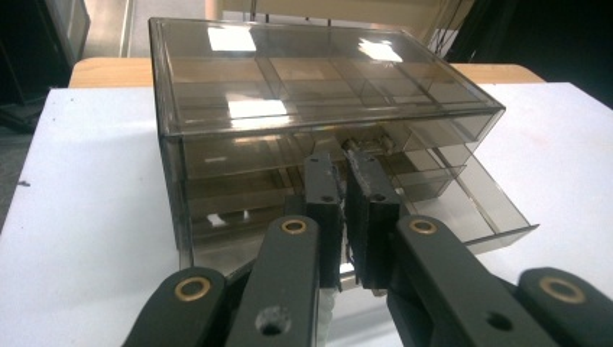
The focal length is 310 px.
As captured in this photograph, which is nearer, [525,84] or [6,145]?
[525,84]

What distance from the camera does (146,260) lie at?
0.205m

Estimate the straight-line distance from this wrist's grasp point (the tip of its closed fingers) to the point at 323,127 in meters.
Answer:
0.068

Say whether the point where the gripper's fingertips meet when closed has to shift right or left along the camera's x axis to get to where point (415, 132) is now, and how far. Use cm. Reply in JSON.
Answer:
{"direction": "right", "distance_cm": 6.2}

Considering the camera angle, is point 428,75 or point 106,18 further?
point 106,18

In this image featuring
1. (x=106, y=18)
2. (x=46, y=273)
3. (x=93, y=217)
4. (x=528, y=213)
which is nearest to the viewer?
(x=46, y=273)

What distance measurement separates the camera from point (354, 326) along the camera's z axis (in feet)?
0.659

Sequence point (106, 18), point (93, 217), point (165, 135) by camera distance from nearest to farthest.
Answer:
point (165, 135)
point (93, 217)
point (106, 18)

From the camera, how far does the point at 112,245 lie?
0.681ft

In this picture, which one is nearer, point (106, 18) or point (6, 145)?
point (6, 145)

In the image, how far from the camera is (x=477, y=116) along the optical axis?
21.8 cm

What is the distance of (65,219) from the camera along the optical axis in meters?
0.214

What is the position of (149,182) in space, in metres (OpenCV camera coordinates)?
(-0.125, 0.007, 0.248)

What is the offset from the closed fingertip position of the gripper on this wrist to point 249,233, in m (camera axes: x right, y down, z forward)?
(-0.051, 0.041, 0.113)

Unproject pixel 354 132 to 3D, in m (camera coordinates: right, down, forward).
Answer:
(0.028, -0.024, 0.185)

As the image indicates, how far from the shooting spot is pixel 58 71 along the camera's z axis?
1145mm

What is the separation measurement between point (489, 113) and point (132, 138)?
29.0 centimetres

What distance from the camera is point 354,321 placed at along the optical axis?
20.3cm

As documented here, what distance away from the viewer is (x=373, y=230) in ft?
0.262

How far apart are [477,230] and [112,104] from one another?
1.185 ft

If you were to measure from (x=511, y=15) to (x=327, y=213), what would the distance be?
4.916 feet

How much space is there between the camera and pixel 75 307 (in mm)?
178

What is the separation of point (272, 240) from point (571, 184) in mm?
426

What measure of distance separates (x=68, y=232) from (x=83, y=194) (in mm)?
33

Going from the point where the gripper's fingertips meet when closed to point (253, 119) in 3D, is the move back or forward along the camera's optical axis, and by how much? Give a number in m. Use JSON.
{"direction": "forward", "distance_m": 0.050}

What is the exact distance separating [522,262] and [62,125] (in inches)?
16.33

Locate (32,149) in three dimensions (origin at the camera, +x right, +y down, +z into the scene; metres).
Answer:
(-0.219, -0.019, 0.249)
